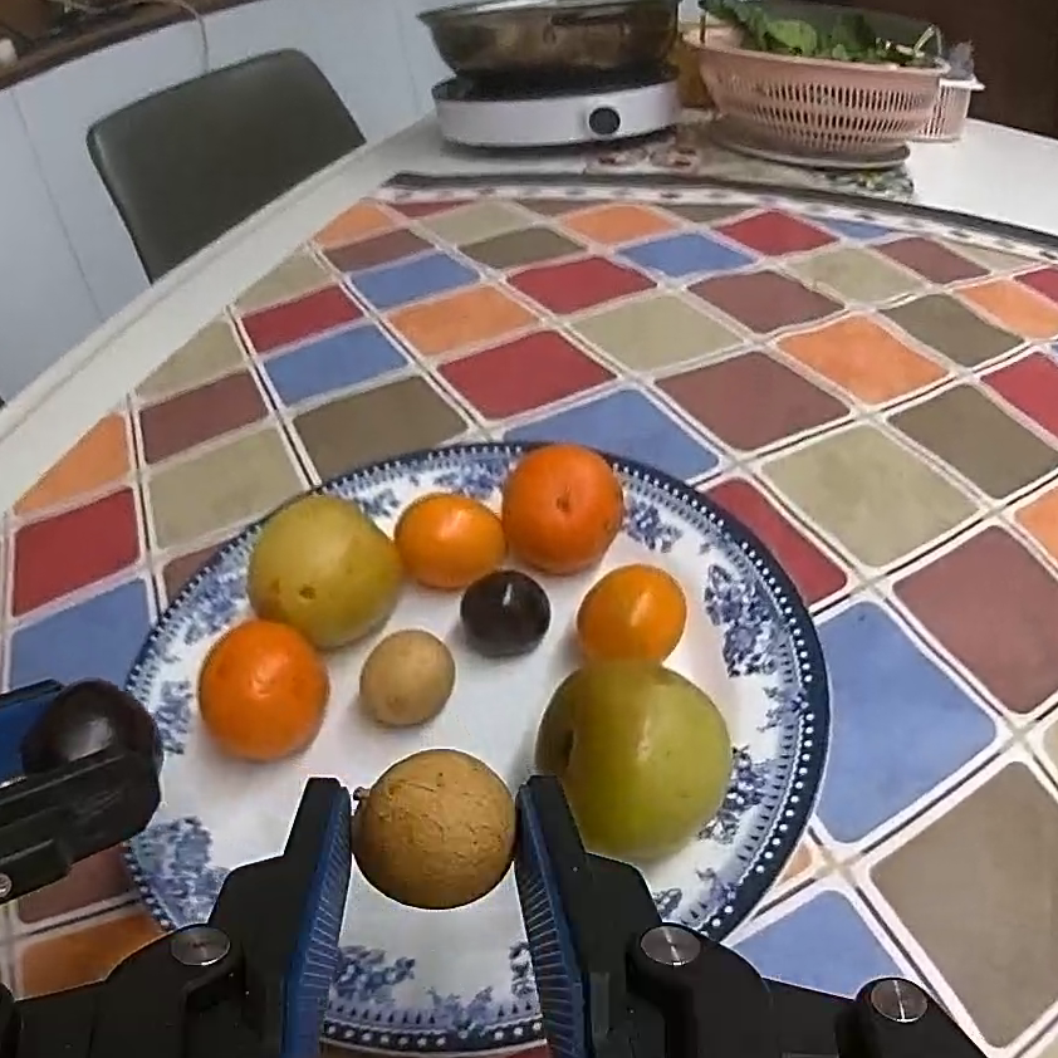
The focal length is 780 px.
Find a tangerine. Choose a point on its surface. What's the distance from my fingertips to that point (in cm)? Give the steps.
Where the fingertips would meet: at (437, 805), depth ~ 12.9 cm
Tangerine: at (263, 687), depth ~ 20.9 cm
Ahead = object depth - fingertip depth = 20.9 - 12.9 = 8.0 cm
Right of the fingertips ~ -4.7 cm
Down from the fingertips ~ -1.0 cm
Distance = sqrt(ahead**2 + right**2 + down**2) = sqrt(8.0**2 + (-4.7)**2 + (-1.0)**2) = 9.3 cm
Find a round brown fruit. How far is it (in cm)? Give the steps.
Location: (436, 823)
Edge pixels: (367, 795), (508, 866)
Size in pixels = sqrt((508 - 367)**2 + (866 - 795)**2) = 158 px
True size ~ 2.4 cm
Depth = focal length * true size / size in pixels = 780 * 2.4 / 158 = 11.8 cm
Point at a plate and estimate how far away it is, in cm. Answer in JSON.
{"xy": [422, 981], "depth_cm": 16.6}
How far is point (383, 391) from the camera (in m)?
0.369
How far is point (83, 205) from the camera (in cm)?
97.0
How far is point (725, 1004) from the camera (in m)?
0.068
